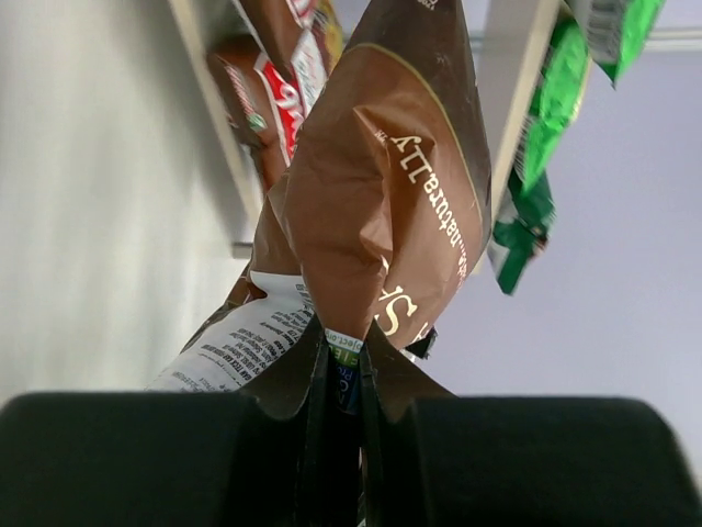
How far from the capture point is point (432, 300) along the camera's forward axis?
0.139 metres

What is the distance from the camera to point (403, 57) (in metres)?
0.112

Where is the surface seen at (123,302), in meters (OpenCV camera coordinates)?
(-0.196, 0.030, 0.362)

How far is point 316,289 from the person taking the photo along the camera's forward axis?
4.36 inches

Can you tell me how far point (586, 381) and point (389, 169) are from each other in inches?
32.96

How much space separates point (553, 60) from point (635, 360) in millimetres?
657

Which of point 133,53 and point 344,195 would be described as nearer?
point 344,195

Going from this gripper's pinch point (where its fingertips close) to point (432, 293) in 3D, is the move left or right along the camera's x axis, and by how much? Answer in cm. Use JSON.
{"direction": "right", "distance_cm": 2.8}

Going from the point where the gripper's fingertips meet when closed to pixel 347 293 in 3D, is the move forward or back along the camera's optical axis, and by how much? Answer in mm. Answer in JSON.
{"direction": "back", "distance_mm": 41}

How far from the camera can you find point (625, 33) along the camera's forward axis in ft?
0.982

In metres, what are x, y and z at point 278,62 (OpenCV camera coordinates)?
(-0.061, -0.168, 0.347)

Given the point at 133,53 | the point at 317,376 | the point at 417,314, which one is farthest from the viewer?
the point at 133,53

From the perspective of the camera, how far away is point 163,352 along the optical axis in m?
0.429

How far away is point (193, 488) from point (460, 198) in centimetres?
11.7

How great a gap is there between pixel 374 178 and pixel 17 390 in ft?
0.918

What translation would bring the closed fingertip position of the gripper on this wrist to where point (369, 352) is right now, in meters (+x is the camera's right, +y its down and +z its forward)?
(0.006, 0.002, -0.045)

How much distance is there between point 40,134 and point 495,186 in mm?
397

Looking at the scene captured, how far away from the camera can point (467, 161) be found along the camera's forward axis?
0.131m

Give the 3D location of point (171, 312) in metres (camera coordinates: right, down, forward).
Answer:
(-0.189, 0.047, 0.444)

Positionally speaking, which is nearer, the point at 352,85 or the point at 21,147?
the point at 352,85

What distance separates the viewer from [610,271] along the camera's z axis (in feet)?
2.561

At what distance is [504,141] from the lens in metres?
0.412

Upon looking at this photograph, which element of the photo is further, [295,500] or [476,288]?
[476,288]

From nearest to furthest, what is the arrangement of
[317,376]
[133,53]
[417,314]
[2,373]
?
[317,376] → [417,314] → [2,373] → [133,53]

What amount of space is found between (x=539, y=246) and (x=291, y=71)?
37.8cm

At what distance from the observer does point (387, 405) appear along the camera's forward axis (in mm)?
69

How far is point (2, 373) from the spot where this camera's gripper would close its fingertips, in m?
0.233
